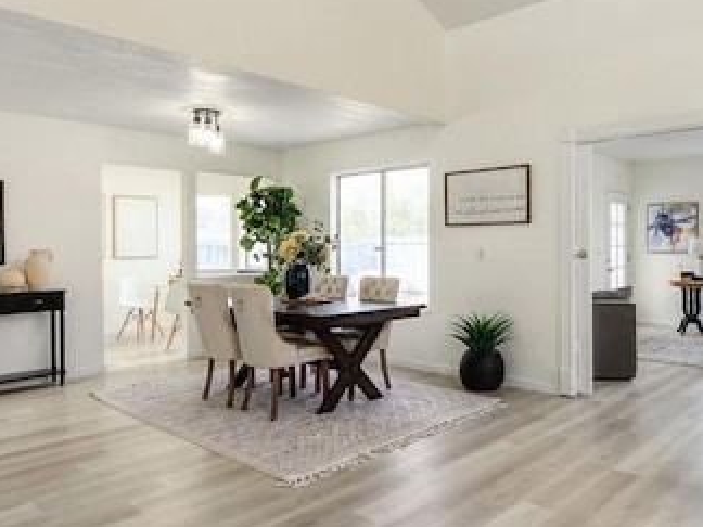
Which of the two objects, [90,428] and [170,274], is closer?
[90,428]

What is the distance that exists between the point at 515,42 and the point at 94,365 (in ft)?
16.4

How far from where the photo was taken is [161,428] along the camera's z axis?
163 inches

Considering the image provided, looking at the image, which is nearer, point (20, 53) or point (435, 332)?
point (20, 53)

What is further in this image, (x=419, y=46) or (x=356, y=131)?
(x=356, y=131)

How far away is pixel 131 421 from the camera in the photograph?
171 inches

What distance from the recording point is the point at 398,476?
3065 mm

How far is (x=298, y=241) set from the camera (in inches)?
190

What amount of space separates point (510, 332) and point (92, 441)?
3.18 meters

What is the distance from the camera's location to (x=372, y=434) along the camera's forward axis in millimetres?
3709

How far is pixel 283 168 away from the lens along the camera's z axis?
7404mm

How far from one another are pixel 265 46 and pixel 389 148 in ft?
7.37

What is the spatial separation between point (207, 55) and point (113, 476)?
2479mm

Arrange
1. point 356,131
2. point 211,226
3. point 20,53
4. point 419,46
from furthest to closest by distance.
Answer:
point 211,226
point 356,131
point 419,46
point 20,53

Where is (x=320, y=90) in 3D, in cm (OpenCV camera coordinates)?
(-20, -130, 428)

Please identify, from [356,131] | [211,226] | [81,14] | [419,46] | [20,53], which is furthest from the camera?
[211,226]

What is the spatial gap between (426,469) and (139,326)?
601 cm

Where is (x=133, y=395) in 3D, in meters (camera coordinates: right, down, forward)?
(-1.71, 1.07, 5.07)

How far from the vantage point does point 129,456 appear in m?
3.64

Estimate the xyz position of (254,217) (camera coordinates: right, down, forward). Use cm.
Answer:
(-86, -45, 569)

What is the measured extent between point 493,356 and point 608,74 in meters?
2.44

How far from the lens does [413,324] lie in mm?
5799

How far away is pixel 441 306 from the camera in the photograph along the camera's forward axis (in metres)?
5.48
